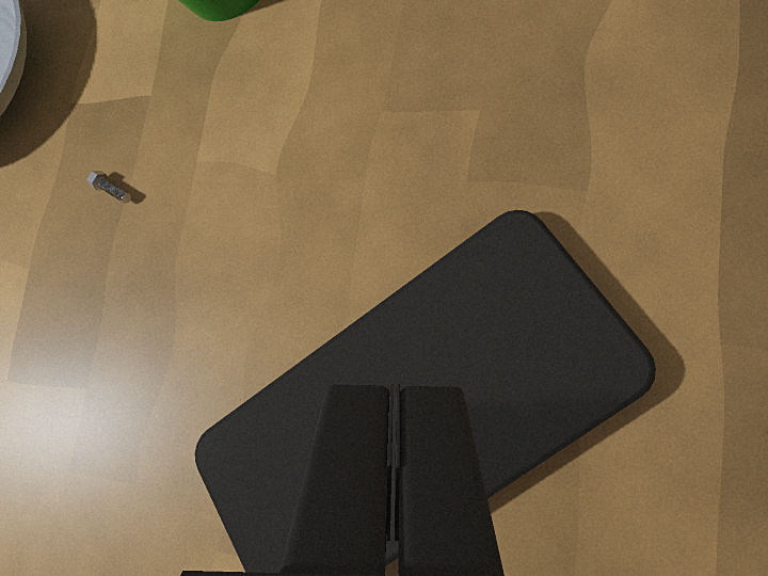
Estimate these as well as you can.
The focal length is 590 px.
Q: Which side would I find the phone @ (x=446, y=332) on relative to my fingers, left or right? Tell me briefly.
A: Confirmed: right.
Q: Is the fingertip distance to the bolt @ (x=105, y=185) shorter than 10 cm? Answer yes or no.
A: No.
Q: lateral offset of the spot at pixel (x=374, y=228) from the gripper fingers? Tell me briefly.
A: Roughly 0.8 cm left for the spot at pixel (x=374, y=228).
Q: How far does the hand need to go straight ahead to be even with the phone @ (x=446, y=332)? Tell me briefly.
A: Around 7.3 cm to go.
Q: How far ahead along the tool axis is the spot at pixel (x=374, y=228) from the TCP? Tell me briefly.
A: About 10.7 cm.
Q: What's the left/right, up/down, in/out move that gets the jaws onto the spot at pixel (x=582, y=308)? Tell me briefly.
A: I'd say 6.0 cm right, 0.2 cm up and 6.5 cm forward.
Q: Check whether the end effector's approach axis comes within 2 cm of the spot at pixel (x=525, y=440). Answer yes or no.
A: No.
